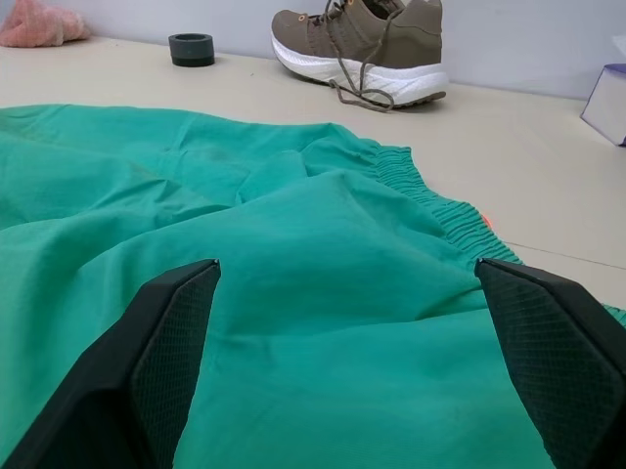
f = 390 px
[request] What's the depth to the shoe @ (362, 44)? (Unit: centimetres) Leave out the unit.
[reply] 43.6
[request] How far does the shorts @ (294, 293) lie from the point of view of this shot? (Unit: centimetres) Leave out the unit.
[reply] 16.1
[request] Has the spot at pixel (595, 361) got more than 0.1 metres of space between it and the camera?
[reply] No.
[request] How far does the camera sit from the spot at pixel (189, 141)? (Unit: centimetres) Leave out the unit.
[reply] 33.1
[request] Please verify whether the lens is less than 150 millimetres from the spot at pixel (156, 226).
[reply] No.
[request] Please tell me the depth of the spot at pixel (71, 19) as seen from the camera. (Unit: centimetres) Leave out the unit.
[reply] 64.2
